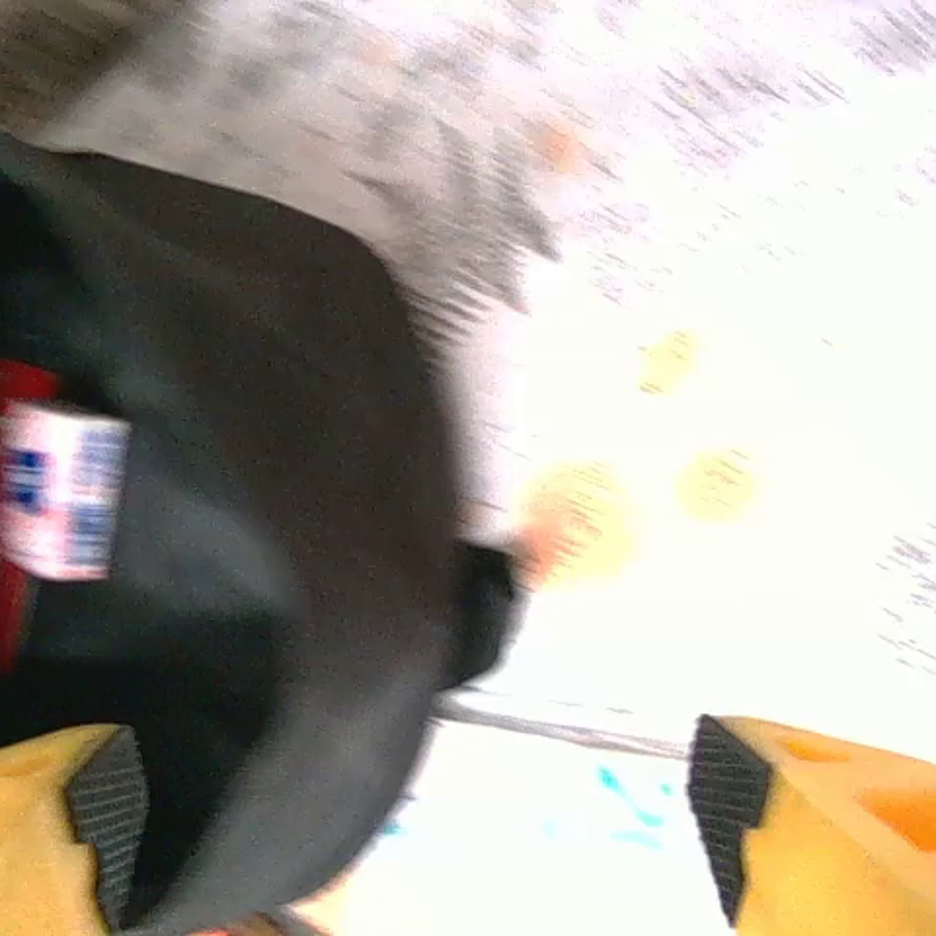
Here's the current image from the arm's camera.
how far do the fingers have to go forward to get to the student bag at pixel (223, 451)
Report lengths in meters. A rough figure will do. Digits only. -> 0.08
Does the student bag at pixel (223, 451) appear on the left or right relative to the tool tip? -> left
